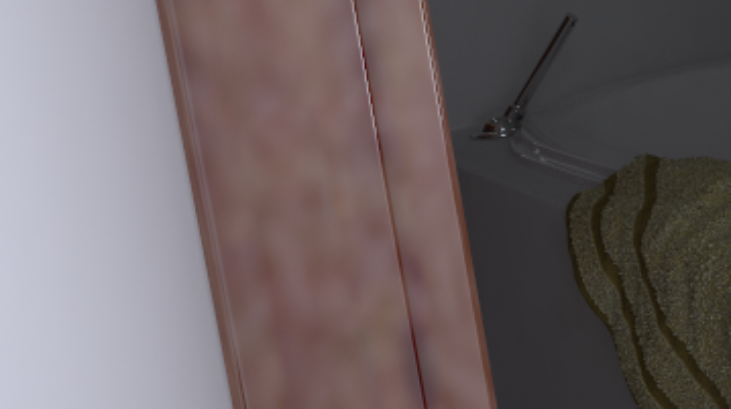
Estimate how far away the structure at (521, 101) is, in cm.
332.7
